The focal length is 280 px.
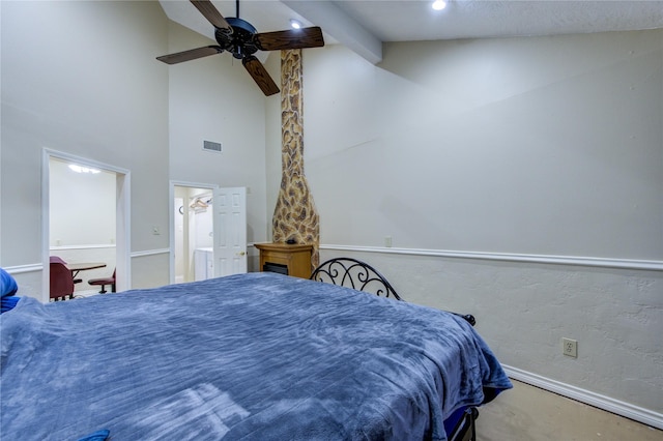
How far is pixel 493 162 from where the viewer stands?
2.43 m

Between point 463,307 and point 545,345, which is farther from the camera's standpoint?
point 463,307

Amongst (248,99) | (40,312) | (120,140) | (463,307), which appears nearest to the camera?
(40,312)

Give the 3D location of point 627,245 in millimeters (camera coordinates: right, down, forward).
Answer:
(1981, 170, 1864)

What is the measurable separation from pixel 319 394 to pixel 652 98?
263cm

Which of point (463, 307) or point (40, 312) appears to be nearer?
point (40, 312)

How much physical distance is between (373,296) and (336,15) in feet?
8.09

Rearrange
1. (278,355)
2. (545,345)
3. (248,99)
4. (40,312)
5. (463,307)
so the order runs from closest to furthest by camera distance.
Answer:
1. (278,355)
2. (40,312)
3. (545,345)
4. (463,307)
5. (248,99)

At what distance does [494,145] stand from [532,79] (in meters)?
0.55

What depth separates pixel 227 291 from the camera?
187cm

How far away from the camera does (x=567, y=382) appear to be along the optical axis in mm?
2064

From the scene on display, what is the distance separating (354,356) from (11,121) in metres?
3.18

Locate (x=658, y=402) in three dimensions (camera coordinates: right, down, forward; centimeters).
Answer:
(206, 114, 175)

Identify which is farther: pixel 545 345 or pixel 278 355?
pixel 545 345

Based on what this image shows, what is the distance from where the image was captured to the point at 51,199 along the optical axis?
4918 millimetres

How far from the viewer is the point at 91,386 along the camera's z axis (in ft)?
2.58

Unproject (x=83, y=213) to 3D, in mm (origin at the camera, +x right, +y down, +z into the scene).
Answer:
(-4622, -125, 5184)

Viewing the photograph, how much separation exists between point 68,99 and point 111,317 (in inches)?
106

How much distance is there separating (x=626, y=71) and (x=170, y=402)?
119 inches

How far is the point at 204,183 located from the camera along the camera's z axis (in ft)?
15.0

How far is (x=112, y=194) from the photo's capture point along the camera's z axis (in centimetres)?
553

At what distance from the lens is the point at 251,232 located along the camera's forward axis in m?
5.06

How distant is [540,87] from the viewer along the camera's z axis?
2.20 metres
